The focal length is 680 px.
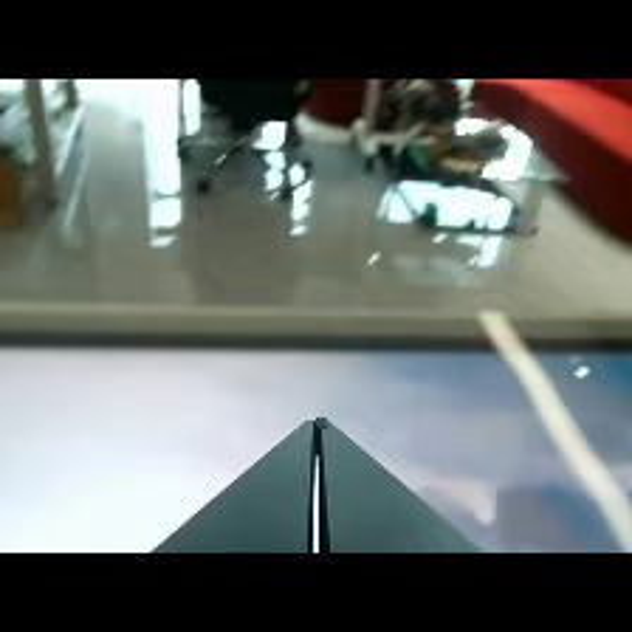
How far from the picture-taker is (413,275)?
248.5 centimetres

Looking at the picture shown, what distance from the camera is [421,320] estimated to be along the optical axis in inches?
44.04

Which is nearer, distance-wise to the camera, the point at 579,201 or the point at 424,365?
the point at 424,365

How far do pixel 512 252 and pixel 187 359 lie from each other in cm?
202.0

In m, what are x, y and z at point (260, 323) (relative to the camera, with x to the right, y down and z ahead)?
(-0.055, -0.006, 1.078)

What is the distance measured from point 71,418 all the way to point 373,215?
7.175 feet

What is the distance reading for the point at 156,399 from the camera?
0.92m

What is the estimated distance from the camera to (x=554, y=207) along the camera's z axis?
312.0 cm

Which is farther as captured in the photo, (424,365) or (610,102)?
(610,102)

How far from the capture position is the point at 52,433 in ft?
2.81

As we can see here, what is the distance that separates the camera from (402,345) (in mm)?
1076

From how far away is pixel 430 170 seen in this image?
2.88 metres

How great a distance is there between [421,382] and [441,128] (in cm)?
206.3

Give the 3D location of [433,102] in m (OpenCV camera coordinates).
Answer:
(0.571, -0.930, 2.808)

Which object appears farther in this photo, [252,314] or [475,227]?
[475,227]

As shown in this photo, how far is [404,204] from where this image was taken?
9.813 ft

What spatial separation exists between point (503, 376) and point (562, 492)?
23.1cm

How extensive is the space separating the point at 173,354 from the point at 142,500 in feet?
0.93

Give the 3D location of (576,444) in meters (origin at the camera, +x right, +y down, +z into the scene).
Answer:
(0.381, 0.159, 0.915)

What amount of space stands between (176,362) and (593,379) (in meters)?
0.64

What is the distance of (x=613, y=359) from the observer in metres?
1.09
